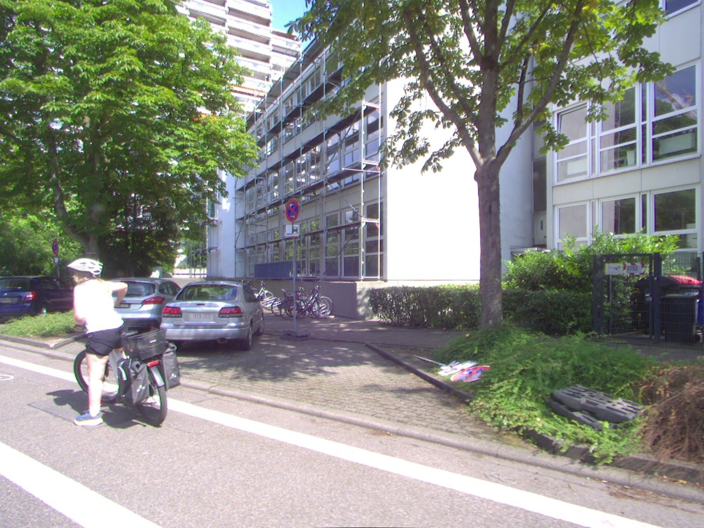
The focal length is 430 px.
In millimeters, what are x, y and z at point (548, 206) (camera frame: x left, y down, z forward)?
(-8103, -2296, 17673)

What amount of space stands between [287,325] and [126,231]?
40.7 ft

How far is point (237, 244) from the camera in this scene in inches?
1234

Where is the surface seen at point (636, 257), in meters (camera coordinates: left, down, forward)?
(-6.20, -0.14, 9.21)

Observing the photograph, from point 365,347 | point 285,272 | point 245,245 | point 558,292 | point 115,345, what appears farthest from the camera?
point 245,245

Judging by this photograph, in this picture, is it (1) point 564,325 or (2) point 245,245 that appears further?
(2) point 245,245

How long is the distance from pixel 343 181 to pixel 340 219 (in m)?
1.66

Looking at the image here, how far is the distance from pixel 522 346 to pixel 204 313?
18.9 ft

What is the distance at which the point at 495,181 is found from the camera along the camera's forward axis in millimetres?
6982

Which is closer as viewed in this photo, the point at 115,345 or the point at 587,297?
the point at 115,345

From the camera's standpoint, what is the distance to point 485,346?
6.63 m

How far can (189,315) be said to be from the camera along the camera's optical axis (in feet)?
27.4

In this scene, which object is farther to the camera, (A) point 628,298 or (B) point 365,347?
(A) point 628,298

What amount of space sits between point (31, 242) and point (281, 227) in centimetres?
1879

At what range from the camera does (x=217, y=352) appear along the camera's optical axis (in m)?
8.94

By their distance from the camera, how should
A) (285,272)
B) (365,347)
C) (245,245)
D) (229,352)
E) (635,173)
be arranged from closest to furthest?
(229,352) < (365,347) < (635,173) < (285,272) < (245,245)

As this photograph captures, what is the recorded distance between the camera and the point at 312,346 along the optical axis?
32.3ft

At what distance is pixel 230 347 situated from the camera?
9.61 metres

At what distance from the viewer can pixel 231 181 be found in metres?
31.3

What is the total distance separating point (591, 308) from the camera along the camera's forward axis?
982 centimetres

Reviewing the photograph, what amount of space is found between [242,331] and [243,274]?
23709mm

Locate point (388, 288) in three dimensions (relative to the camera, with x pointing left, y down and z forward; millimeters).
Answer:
(-1123, 737, 13337)

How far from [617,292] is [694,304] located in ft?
6.11
